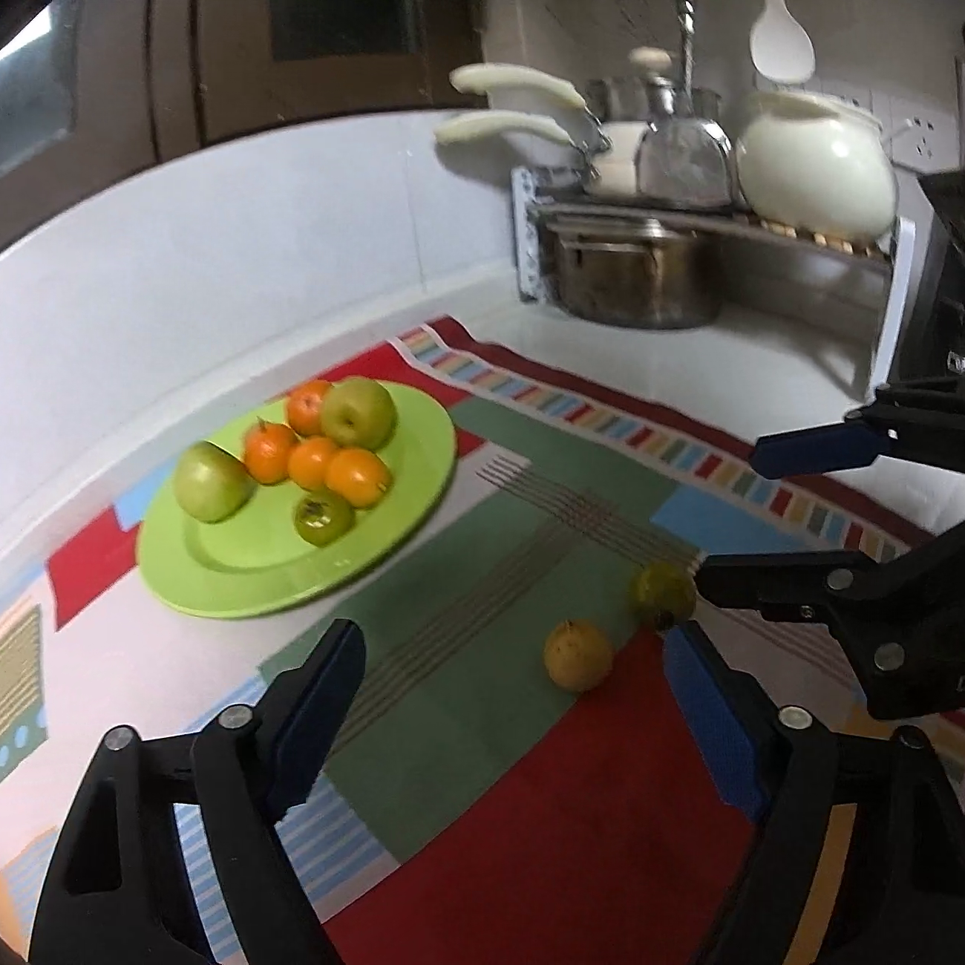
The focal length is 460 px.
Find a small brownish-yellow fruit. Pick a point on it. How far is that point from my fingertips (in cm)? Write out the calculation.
Where the fingertips would meet: pixel (513, 622), depth: about 13.1 cm
Small brownish-yellow fruit: pixel (579, 655), depth: about 15.1 cm
Forward = object depth - fingertip depth = 15.1 - 13.1 = 2.0 cm
Right of the fingertips: about 2.3 cm
Down from the fingertips: about 1.8 cm
Distance = sqrt(forward^2 + right^2 + down^2) = sqrt(2.0^2 + 2.3^2 + 1.8^2) = 3.5 cm
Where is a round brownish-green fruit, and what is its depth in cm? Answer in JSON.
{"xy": [324, 517], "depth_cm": 21.2}
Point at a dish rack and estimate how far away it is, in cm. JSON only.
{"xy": [847, 289], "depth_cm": 39.9}
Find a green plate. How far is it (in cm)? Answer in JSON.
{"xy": [249, 564], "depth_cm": 21.9}
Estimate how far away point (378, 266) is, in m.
0.38
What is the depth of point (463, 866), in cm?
11.4
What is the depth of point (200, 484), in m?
0.22
